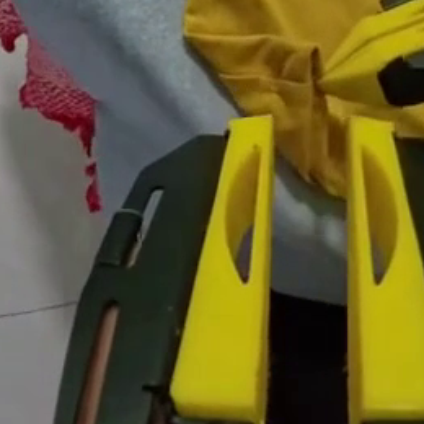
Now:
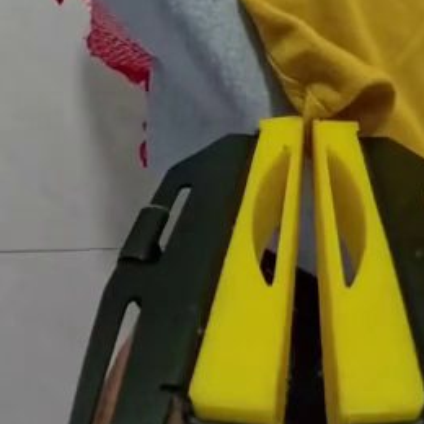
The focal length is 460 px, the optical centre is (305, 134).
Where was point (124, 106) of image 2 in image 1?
[53, 160]
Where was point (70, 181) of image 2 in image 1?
[6, 243]
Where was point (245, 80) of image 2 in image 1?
[202, 107]
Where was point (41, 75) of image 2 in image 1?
out of view
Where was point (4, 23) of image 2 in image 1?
out of view
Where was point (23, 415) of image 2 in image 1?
out of view
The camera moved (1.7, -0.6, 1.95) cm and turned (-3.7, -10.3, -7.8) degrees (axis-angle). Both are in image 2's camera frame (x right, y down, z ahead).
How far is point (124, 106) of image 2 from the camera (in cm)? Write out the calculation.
Same point in image 1: (53, 160)
Lens distortion: too large to triangulate
Depth by eye ≈ 91.0 cm
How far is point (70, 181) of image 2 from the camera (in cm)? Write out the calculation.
Same point in image 1: (6, 243)
Lens distortion: too large to triangulate
Depth by eye ≈ 86.6 cm
